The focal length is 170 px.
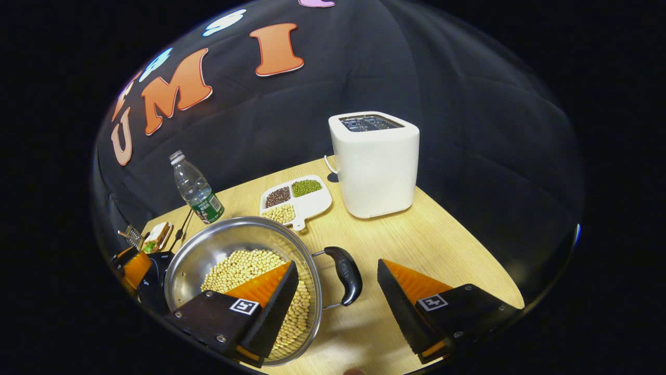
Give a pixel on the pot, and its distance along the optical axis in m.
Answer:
(223, 244), 0.233 m

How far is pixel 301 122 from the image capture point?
0.523 meters

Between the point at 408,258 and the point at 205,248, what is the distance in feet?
1.085

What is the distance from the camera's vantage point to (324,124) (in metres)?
0.552

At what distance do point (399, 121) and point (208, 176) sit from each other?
2.114ft

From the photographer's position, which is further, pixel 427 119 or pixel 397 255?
pixel 427 119

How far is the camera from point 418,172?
63.0 centimetres

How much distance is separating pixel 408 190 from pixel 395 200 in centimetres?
2.7

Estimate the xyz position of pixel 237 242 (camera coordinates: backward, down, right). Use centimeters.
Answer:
(-23.8, 9.9, -16.6)

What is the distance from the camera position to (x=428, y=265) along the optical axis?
0.561 ft

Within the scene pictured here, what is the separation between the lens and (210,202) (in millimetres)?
249

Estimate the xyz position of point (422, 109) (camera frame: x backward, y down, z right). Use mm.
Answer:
(-488, -349, 333)

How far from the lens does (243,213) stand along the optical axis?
0.363m

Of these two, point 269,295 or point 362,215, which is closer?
point 269,295

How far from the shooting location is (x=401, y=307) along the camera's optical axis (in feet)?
0.236

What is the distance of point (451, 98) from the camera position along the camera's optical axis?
369mm

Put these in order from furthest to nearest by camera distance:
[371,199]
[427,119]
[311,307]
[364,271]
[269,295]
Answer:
[427,119] > [371,199] > [364,271] > [311,307] > [269,295]

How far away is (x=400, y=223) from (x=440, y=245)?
0.078 meters
